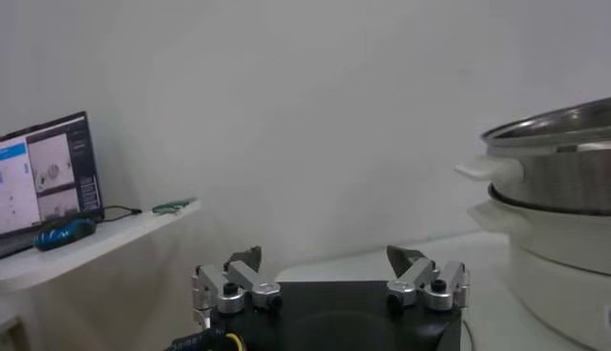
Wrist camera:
Give the 3D distance separating the spot at (117, 33) and the spot at (271, 90).
Options: 0.407 m | 0.094 m | 0.195 m

0.407 m

Give the 3D distance separating the spot at (342, 129) and the spot at (557, 105).
Options: 0.788 m | 0.410 m

0.410 m

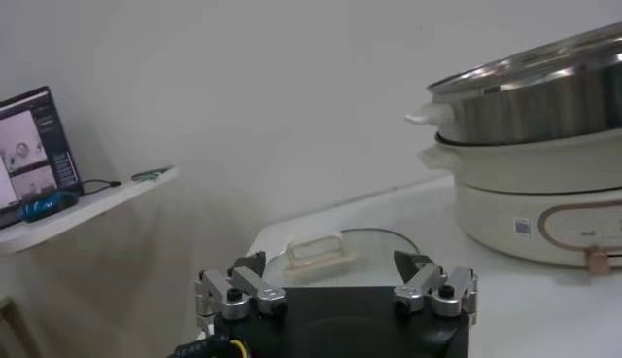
Give the 3D distance separating the spot at (385, 208) and the spot at (460, 205).
Options: 1.277 m | 0.712 m | 0.221 m | 0.397 m

0.221 m

Give the 3D distance separating the spot at (158, 112) and the spot at (311, 135).
Options: 0.372 m | 0.814 m

0.372 m

